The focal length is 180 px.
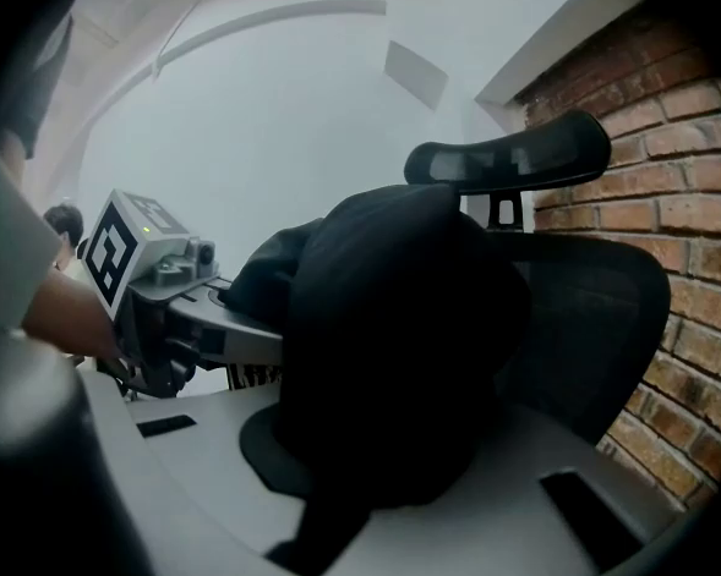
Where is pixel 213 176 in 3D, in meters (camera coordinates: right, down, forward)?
(-0.474, -0.349, 0.447)

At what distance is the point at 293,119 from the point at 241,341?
0.680m

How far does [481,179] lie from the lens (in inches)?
10.41

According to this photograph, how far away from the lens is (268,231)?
491mm

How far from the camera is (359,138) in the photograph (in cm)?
46.5

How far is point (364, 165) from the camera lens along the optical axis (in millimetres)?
479

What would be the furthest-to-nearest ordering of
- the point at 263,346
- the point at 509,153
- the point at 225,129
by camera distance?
1. the point at 225,129
2. the point at 509,153
3. the point at 263,346

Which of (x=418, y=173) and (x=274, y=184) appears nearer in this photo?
(x=418, y=173)

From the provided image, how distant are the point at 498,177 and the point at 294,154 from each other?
1.756 ft

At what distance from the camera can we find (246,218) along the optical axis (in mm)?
480

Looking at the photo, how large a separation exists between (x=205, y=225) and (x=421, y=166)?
2.096 ft

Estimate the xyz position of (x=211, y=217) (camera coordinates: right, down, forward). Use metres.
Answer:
(-0.471, -0.216, 0.470)

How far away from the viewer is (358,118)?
0.452 m

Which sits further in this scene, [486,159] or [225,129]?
[225,129]

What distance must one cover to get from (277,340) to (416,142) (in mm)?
649

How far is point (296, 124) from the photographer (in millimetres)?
447

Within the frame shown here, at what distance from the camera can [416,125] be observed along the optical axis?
0.457 m

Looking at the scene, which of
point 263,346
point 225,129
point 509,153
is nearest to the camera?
point 263,346

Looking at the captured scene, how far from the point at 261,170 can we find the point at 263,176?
0.023 metres

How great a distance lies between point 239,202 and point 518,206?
699mm

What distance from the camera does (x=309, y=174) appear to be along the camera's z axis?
0.478 metres

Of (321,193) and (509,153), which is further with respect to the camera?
(321,193)

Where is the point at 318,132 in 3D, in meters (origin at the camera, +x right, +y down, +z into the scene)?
(-0.132, -0.475, 0.458)
